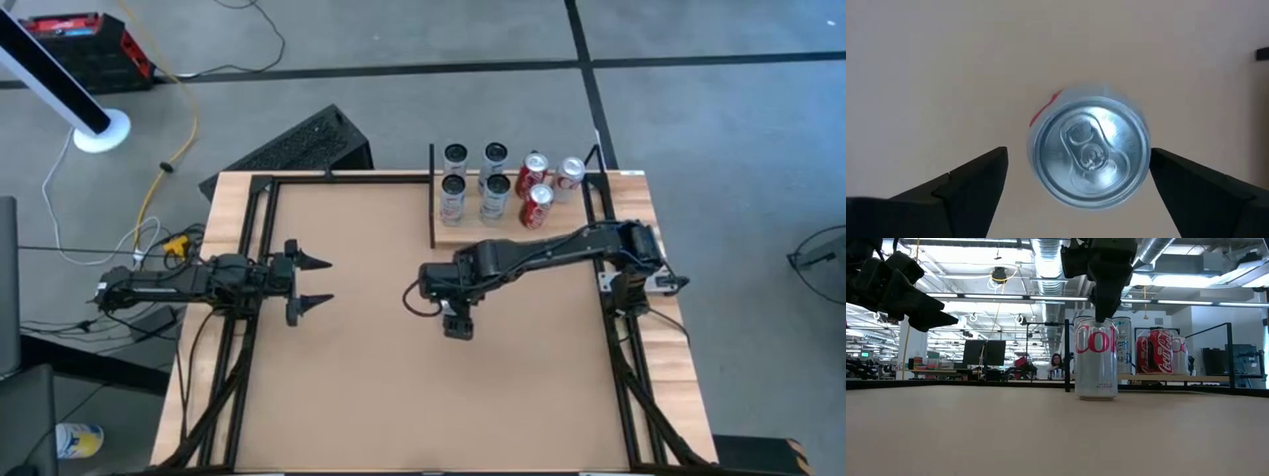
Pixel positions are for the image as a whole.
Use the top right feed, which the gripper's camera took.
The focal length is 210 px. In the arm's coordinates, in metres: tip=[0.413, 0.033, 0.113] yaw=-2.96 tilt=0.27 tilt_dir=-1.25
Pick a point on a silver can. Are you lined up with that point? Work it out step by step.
Silver can: pixel (1090, 152)
Going straight down, the gripper lands at: (1080, 156)
Gap right in the image ~ 0.003 m
Gap up in the image ~ 0.005 m
Image right, in the arm's axes = (cos(yaw), sin(yaw)) = (cos(-2.96), sin(-2.96)) = (-0.984, -0.181)
Image up, in the arm's axes = (-sin(yaw), cos(yaw)) = (0.181, -0.984)
Move = gap right * image right + gap up * image up = 0.003 * (-0.984, -0.181) + 0.005 * (0.181, -0.984) = (-0.002, -0.005) m
Goal = tip + move = (0.413, 0.033) + (-0.002, -0.005) = (0.411, 0.028) m
Distance to move = sqrt((-0.002)**2 + (-0.005)**2) = 0.005 m
Lined up (within 0.02 m)? 0.005 < 0.02, so yes
